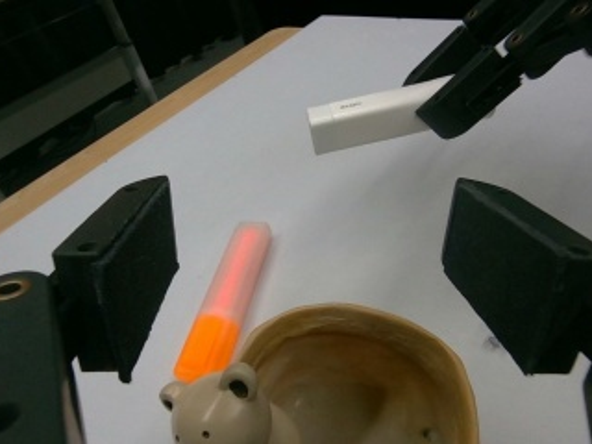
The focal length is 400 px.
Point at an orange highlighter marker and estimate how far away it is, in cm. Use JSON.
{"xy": [208, 346], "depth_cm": 21.5}
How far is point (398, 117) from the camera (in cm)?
19.7
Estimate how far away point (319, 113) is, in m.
0.200
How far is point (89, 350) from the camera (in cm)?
7.9
